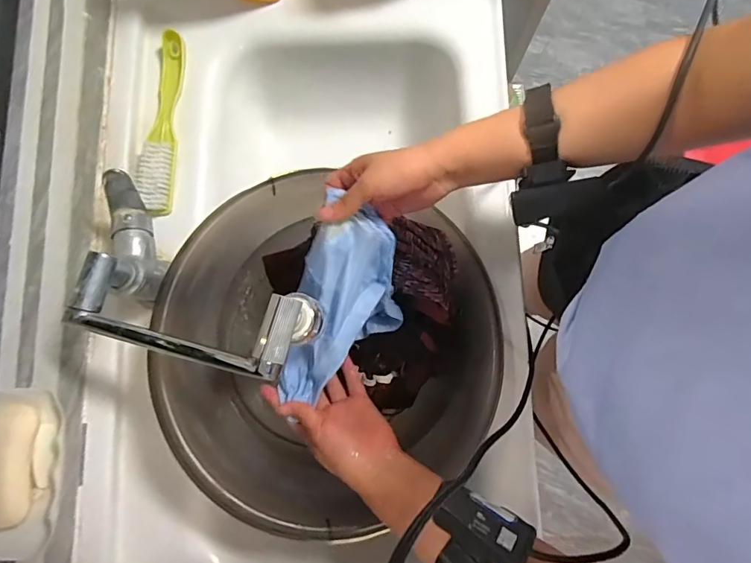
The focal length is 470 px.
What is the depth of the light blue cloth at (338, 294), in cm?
50.4
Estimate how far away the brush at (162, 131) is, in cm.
58.8
